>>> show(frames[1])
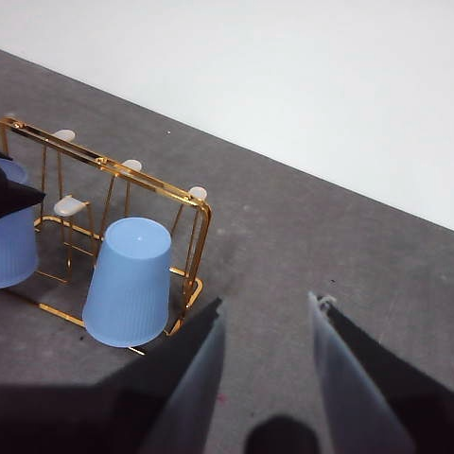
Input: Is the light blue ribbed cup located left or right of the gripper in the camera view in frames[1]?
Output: Left.
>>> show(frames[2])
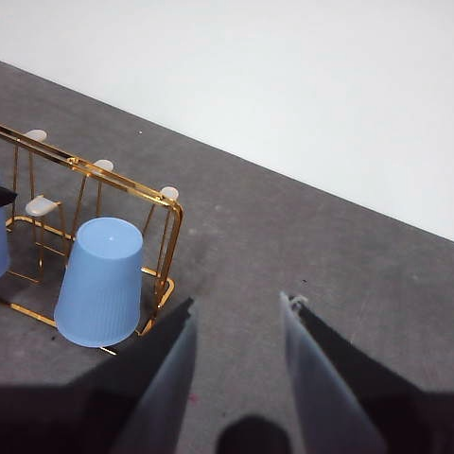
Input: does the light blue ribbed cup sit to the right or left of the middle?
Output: Left.
